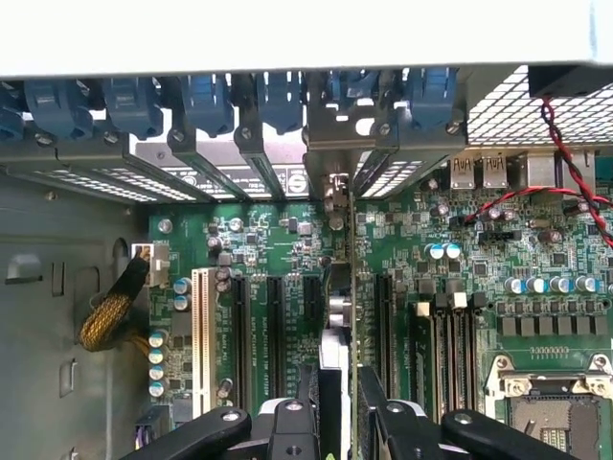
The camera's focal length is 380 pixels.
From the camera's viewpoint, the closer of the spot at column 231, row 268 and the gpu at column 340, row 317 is the gpu at column 340, row 317.
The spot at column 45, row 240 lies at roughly 15 centimetres from the camera.
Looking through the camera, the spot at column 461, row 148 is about 11 centimetres away.
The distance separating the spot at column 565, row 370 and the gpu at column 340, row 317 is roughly 15 centimetres.
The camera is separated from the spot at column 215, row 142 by 12 centimetres.
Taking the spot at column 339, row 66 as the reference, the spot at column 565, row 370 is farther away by 14 centimetres.
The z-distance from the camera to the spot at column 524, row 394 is 21 centimetres.
